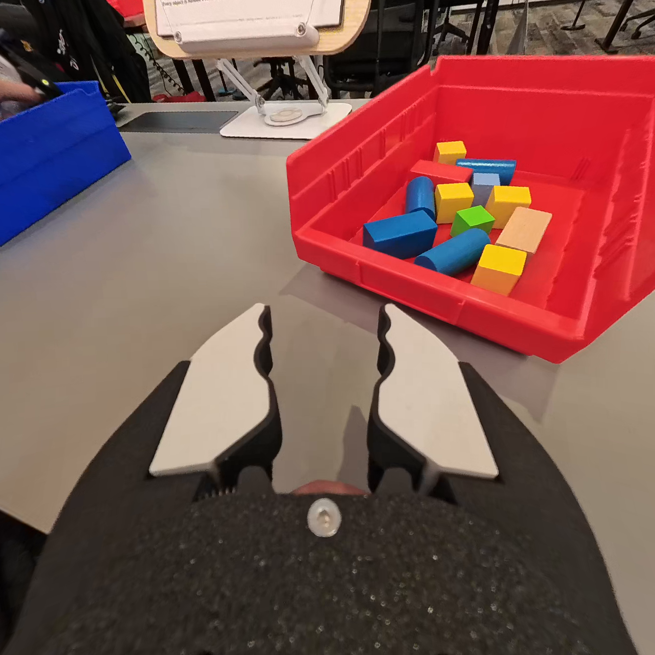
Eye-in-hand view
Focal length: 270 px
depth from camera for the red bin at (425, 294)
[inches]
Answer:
7.3 in
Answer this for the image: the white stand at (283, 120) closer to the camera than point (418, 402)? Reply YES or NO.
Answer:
NO
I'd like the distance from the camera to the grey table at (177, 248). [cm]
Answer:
32.0 cm
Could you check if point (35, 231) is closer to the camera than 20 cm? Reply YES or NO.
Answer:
NO
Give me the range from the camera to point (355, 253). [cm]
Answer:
20.4 cm
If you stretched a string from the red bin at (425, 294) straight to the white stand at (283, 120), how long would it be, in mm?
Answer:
502 mm
